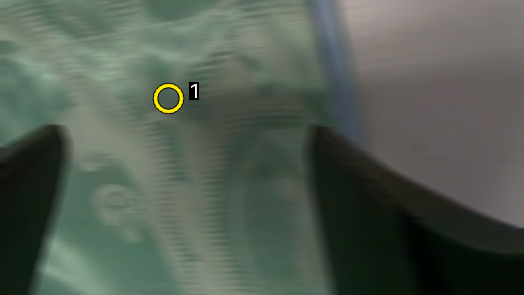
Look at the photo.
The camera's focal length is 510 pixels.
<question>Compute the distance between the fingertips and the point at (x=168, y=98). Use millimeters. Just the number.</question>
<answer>49</answer>
